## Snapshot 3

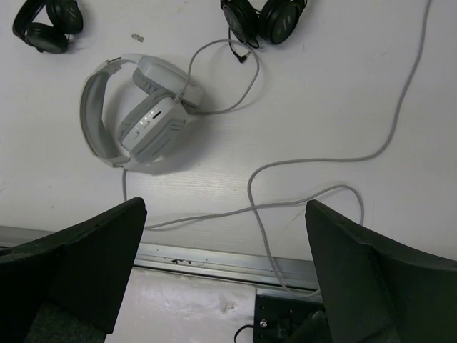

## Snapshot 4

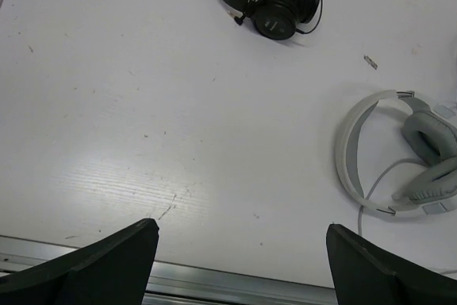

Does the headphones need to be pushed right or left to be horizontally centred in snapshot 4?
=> Left
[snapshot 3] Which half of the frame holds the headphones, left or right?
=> Left
